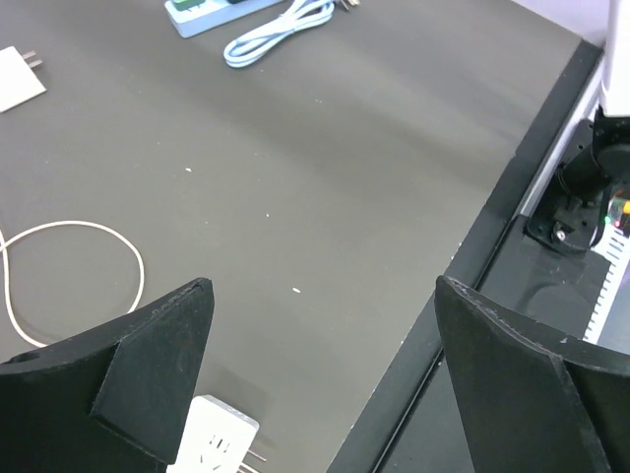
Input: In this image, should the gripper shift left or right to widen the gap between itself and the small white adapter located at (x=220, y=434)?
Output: right
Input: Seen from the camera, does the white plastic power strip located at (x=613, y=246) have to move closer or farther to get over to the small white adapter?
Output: closer
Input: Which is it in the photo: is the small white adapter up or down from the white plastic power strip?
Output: down
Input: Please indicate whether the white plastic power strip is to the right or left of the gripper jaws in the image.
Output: right
